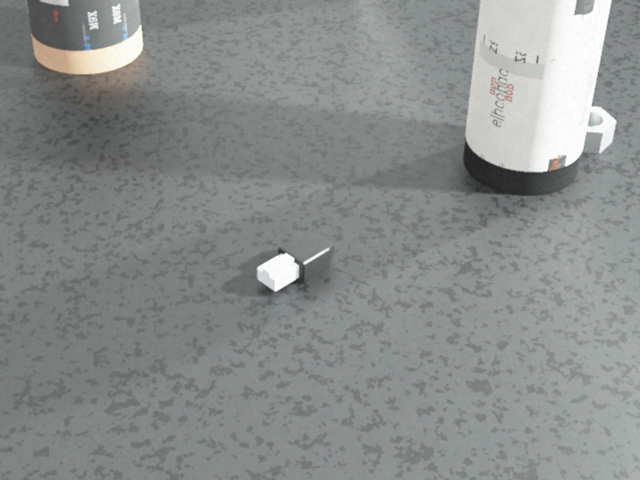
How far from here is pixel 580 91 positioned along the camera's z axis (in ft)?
1.764

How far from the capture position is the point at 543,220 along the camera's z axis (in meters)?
0.552

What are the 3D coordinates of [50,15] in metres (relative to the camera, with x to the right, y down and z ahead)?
(-0.153, -0.127, 0.638)

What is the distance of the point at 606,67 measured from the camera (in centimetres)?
67.4

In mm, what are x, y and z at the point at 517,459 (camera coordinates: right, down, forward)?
(76, 84, 431)

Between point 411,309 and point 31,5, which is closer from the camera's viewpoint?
point 411,309

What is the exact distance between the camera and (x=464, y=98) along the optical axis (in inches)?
25.31

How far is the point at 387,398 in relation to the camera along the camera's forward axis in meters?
0.455

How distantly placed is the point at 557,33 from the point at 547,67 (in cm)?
1.8

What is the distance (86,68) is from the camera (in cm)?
65.6

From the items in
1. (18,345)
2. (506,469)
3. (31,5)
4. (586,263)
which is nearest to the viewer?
(506,469)

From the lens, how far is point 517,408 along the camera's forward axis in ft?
1.482

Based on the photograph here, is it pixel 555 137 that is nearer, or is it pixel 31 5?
pixel 555 137

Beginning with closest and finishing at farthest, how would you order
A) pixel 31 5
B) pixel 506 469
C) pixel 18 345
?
pixel 506 469 → pixel 18 345 → pixel 31 5

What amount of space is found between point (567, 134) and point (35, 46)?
0.318 metres

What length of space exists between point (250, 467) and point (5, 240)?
0.604 feet

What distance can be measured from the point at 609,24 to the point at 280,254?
1.060 ft

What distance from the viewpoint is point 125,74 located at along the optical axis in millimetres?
658

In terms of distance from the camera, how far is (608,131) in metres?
0.597

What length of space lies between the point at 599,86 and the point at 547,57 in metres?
0.149

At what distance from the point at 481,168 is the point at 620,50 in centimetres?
17.7

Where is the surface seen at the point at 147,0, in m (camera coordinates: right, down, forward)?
(-0.113, -0.157, 0.735)

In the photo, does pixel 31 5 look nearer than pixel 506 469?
No
